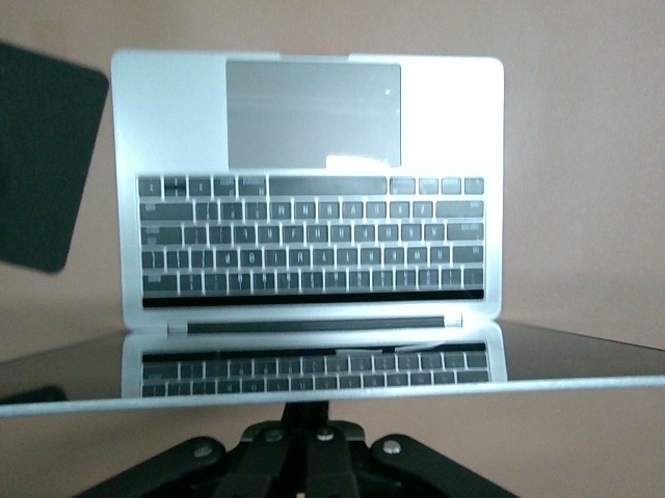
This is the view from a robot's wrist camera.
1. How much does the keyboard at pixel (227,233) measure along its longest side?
10.6 inches
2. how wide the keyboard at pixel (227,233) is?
3.6 inches
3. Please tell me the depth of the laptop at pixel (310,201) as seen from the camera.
12.4 inches
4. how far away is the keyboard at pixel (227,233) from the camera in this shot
12.3 inches
